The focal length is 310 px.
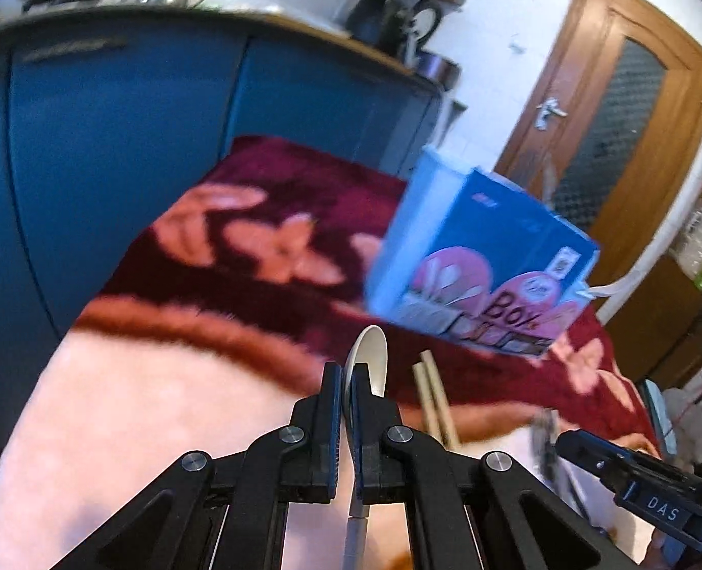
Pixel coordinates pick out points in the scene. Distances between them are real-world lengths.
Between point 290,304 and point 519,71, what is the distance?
5.182 feet

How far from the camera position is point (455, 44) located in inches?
46.04

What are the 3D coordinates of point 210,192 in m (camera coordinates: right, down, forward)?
(-0.130, -0.086, 0.264)

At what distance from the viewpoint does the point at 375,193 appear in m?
0.40

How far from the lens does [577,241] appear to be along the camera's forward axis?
0.17 meters

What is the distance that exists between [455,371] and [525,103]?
4.910ft

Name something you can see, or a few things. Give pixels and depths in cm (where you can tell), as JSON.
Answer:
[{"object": "wooden door", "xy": [611, 135]}, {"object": "white spoon", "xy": [371, 350], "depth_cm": 13.4}]

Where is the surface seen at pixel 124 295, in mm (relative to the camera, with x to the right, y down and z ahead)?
(-136, 6, 154)

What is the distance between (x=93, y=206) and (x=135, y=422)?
1.397 ft

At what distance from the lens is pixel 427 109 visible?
106.3cm

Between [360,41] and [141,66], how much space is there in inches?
35.21

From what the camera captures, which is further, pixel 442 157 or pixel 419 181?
pixel 419 181

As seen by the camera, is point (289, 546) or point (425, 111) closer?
point (289, 546)

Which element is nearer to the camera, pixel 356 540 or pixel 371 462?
pixel 371 462

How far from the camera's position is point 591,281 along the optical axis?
1.24 meters

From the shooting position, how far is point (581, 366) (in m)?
0.27

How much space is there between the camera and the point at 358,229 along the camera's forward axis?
0.31m

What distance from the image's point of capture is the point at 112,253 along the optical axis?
1.420ft
